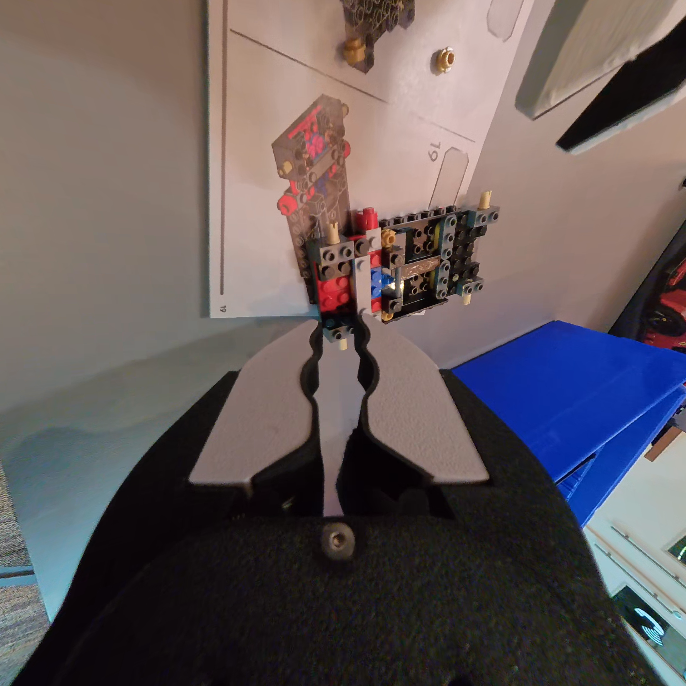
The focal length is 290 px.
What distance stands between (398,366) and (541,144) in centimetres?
17.2

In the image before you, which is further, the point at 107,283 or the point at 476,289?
the point at 476,289

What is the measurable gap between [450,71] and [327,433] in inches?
8.14

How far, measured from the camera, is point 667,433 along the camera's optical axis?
3.834 feet

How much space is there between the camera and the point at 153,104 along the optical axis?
87 mm

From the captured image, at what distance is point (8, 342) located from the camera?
3.89 inches

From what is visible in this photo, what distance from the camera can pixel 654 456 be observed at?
1221mm

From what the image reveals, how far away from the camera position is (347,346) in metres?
0.17

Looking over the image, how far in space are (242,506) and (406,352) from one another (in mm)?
68

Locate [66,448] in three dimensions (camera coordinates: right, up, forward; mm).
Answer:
(-120, -46, 125)

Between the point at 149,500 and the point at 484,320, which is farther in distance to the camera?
the point at 484,320

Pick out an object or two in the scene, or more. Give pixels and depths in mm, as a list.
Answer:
- booklet (259,185): 110 mm
- build (419,267): 155 mm

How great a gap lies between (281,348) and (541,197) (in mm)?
200

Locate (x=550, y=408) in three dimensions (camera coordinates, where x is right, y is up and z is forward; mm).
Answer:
(136, -43, 189)

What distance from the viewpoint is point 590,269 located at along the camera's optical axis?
0.27 meters

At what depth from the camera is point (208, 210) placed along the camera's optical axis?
107 millimetres

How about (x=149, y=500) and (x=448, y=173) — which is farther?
(x=448, y=173)

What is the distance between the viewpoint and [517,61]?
0.13 m
